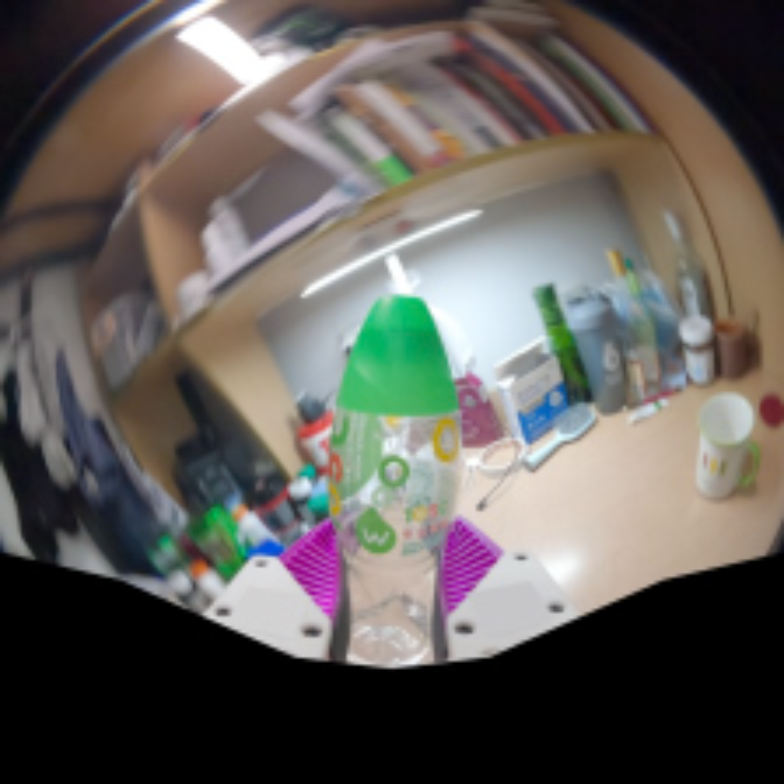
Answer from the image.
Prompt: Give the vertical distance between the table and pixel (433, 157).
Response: About 49.4 cm.

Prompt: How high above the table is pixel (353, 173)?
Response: About 53.0 cm.

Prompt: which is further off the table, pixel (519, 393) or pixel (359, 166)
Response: Pixel (359, 166).

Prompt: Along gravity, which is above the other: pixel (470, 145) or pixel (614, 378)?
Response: Pixel (470, 145).

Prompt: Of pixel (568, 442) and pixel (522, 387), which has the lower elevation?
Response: Pixel (568, 442).

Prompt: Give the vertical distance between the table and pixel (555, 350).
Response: About 12.6 cm.

